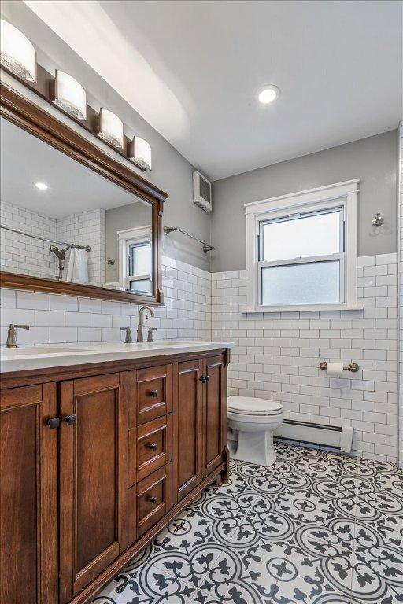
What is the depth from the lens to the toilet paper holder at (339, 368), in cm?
240.2
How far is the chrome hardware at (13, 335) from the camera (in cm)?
131.1
